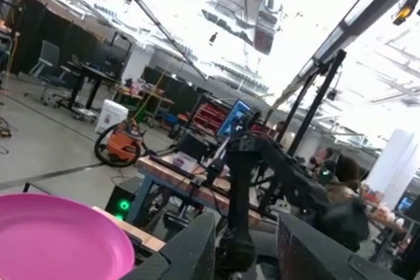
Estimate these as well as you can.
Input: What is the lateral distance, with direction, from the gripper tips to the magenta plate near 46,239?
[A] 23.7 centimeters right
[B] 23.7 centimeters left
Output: B
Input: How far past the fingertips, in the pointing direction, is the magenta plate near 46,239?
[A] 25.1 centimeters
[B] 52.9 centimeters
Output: A
